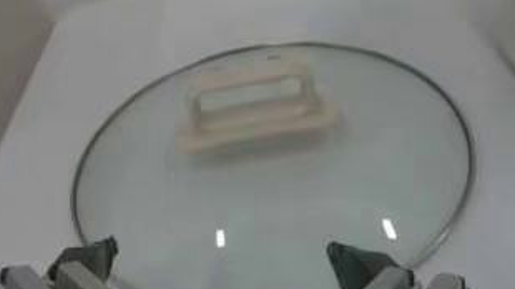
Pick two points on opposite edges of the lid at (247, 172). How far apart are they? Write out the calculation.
True size ≈ 27.8 cm
Edge pixels: (77, 172), (472, 172)
Size in pixels = 472 - 77 = 395 px
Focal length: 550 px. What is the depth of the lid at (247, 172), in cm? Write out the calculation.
Depth = focal length · true size / size in pixels = 550 · 27.8 / 395 = 38.7 cm
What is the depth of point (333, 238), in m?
0.322
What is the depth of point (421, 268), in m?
0.297
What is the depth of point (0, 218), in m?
0.406
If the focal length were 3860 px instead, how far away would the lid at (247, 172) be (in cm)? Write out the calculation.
Depth = focal length · true size / size in pixels = 3860 · 27.8 / 395 = 271.7 cm
